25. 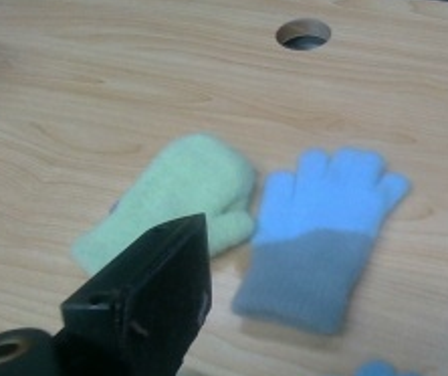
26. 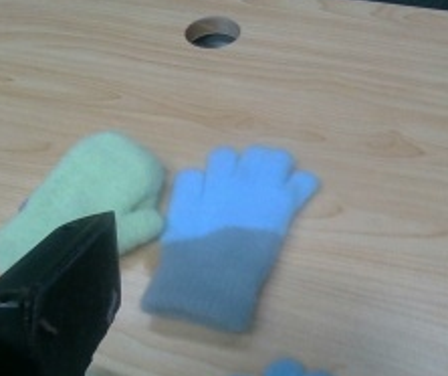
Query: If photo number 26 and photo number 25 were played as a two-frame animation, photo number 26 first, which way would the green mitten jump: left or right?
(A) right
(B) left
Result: (A) right
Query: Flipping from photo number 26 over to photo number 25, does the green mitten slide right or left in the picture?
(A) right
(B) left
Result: (A) right
